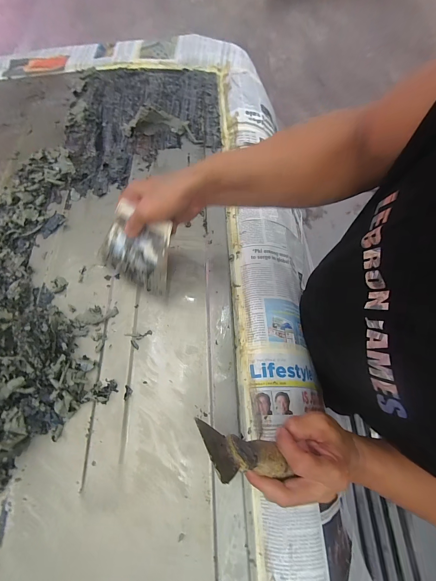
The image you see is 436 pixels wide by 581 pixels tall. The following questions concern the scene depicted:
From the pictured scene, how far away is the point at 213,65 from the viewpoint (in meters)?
0.75

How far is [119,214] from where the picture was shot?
387 mm

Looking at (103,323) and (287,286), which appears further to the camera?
(287,286)

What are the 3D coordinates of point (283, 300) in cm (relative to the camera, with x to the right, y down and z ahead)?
(10.1, 2.0, 42.2)

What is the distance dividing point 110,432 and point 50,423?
82mm

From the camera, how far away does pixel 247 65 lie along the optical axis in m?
0.76

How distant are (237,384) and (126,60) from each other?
90.0 cm

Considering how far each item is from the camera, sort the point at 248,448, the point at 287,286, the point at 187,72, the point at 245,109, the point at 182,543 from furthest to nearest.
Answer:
the point at 187,72 > the point at 245,109 > the point at 287,286 > the point at 182,543 > the point at 248,448

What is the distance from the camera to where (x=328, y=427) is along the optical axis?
0.27 meters

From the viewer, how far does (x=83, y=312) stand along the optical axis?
0.39m

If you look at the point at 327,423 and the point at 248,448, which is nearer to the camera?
the point at 248,448

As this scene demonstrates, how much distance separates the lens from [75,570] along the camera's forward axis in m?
0.25

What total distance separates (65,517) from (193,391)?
0.21 meters

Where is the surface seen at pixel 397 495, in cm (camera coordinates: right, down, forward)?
(20.0, 23.1, 28.7)

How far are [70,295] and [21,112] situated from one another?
55.0cm

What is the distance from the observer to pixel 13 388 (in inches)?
11.31

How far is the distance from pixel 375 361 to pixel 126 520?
329mm

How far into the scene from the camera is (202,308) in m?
0.40

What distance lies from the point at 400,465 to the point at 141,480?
0.977 feet

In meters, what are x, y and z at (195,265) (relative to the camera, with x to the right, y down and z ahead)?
(-0.040, -0.038, 0.442)

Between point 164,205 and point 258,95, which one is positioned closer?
point 164,205

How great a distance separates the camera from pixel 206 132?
23.86 inches

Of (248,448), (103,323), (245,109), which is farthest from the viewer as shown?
(245,109)
